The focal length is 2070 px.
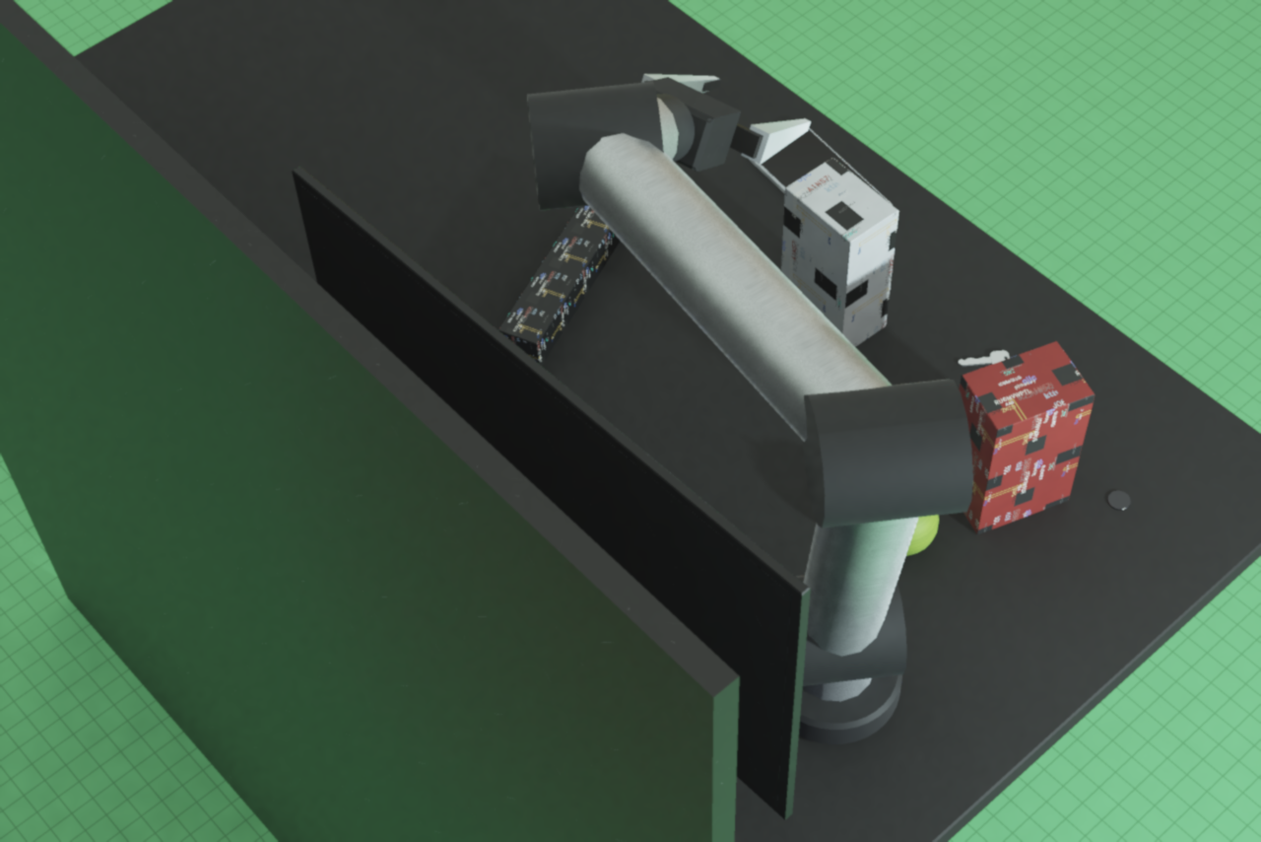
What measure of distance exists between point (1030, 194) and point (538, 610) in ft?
7.358

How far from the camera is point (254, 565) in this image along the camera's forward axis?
74.22 inches

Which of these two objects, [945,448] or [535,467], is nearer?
[945,448]

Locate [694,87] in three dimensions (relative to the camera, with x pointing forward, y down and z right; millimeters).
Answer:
(1856, -300, 57)

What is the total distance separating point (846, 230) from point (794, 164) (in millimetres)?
294

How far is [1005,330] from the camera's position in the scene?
6.794ft

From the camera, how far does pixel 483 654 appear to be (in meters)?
1.470

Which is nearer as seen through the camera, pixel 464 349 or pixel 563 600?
pixel 563 600

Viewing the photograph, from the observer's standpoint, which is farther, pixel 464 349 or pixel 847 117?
pixel 847 117

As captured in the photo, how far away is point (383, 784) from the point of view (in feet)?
6.547

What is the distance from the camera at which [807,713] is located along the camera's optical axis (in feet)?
5.841

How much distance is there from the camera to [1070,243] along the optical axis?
10.890ft

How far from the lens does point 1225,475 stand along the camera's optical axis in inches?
77.11

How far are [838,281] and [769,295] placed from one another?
20.14 inches

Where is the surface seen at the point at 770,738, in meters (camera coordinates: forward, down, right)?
(1.517, 0.233, 0.103)

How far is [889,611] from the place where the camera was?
1713 mm

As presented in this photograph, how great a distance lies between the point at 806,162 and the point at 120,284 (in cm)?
81.8
